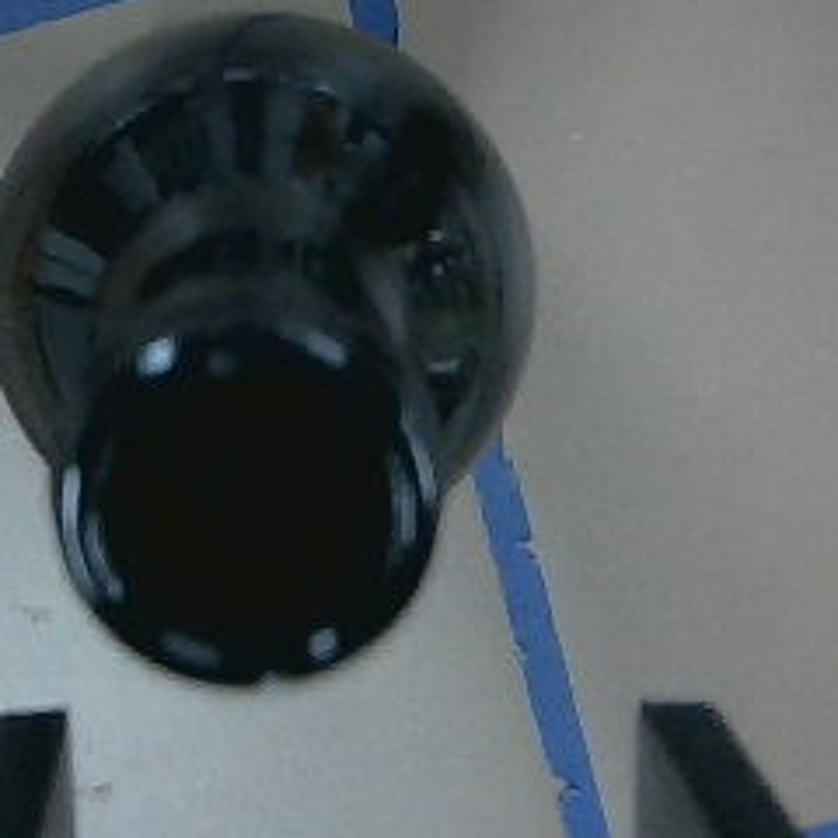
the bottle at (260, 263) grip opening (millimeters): 69
